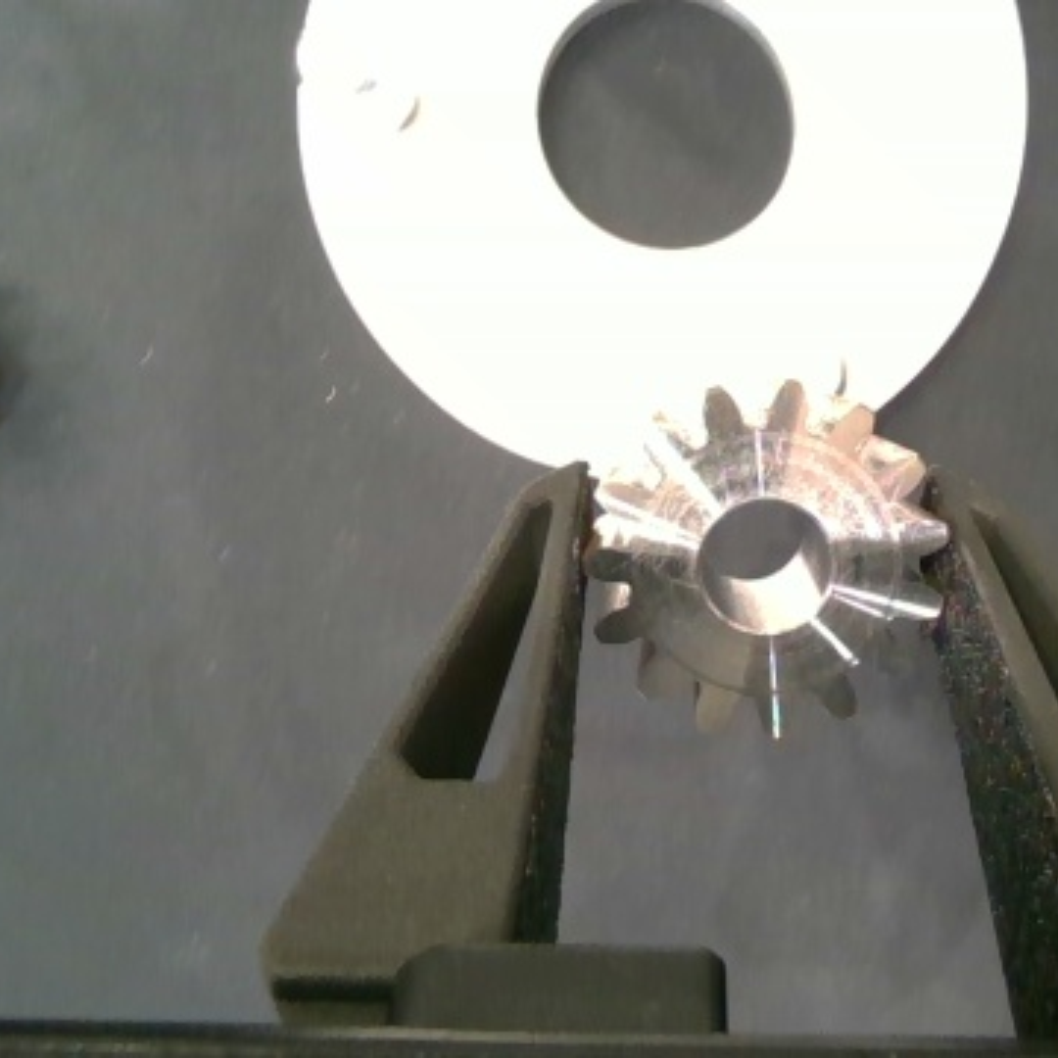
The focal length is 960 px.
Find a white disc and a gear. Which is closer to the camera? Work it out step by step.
White disc: pixel (559, 327), depth ≈ 18.6 cm
Gear: pixel (806, 574), depth ≈ 10.9 cm
Compare the depths: 10.9 < 18.6
Closer to the camera: gear
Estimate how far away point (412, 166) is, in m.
0.18
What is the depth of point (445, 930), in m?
0.07
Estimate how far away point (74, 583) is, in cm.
19.7
